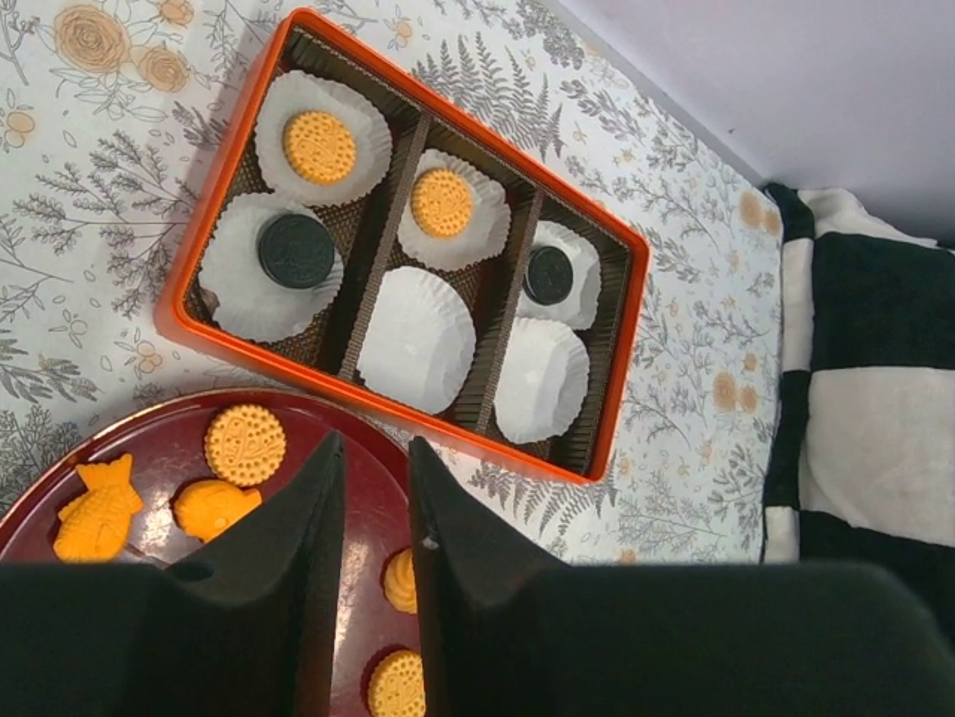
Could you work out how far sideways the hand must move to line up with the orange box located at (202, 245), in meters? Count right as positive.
-0.093
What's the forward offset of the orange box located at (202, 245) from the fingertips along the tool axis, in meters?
0.176
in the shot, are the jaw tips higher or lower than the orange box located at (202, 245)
lower
